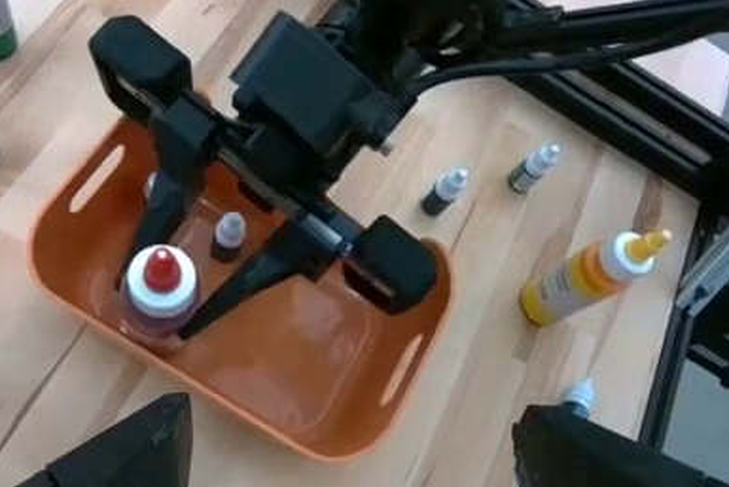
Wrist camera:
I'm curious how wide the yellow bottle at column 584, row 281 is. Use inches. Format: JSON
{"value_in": 1.3}
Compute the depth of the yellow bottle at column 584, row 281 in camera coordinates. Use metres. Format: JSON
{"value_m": 0.384}
